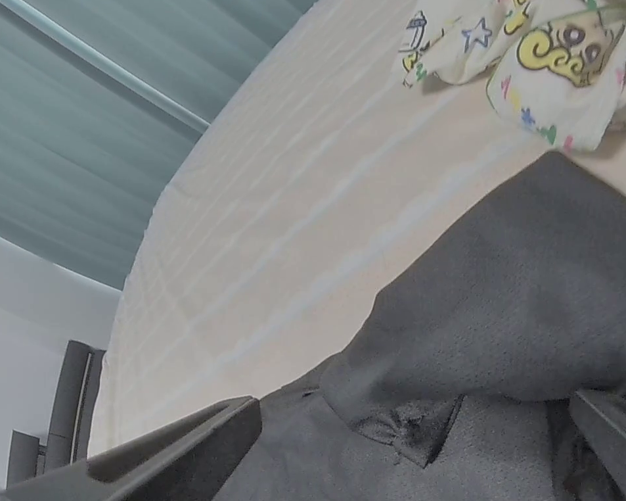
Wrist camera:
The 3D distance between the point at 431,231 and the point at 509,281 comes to 8 centimeters.
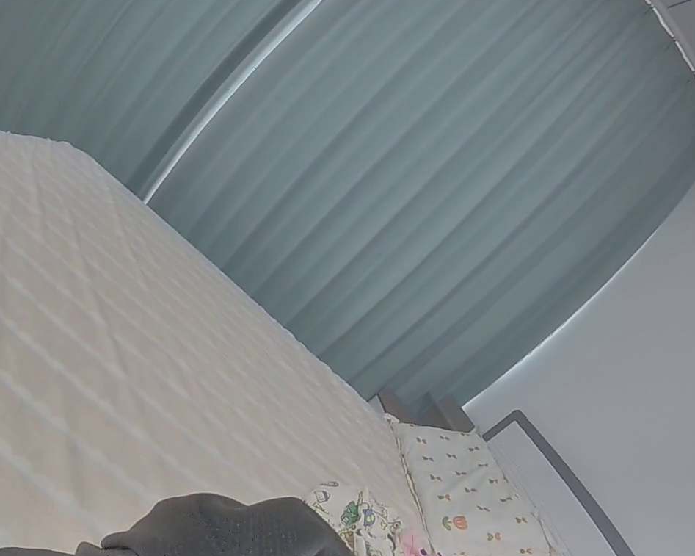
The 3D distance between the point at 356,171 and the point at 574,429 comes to 132 centimeters.
